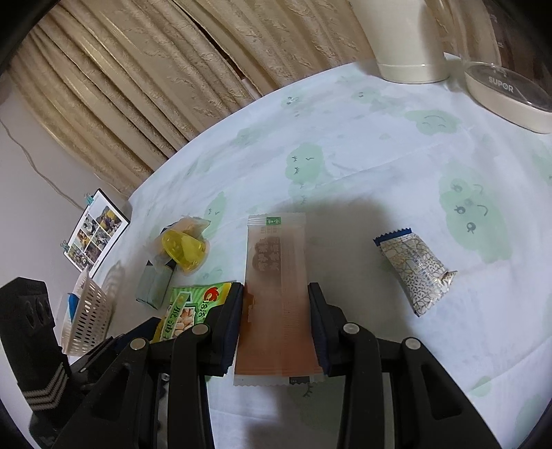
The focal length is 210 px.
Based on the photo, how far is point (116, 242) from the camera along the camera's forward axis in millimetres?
487

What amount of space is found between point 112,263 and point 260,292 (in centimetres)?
49.9

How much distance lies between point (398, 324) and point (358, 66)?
0.421 meters

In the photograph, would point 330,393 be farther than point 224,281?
No

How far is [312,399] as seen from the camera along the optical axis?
8.8 cm

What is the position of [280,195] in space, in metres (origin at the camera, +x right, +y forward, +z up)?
(0.005, 0.198, 0.037)

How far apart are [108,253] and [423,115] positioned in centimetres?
75.0

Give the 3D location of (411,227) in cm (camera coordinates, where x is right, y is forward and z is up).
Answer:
(8.5, 11.3, 0.5)

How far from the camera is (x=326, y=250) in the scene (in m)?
0.138

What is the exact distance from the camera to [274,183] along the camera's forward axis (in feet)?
0.699

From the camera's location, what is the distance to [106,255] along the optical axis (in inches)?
19.29

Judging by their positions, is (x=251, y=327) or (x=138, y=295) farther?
(x=138, y=295)

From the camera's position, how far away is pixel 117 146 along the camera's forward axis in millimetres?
771

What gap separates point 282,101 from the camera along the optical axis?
1.122 feet

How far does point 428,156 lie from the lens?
130mm

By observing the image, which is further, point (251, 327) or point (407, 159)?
point (407, 159)

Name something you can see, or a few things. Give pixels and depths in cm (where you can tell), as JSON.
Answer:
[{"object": "silver-patterned candy wrapper", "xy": [414, 269], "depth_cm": 8.8}, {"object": "table", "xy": [362, 144], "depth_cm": 17.8}, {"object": "perforated white basket", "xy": [87, 311]}, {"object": "long orange-brown snack bar", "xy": [276, 293], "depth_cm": 11.5}]

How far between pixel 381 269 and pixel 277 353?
0.242ft
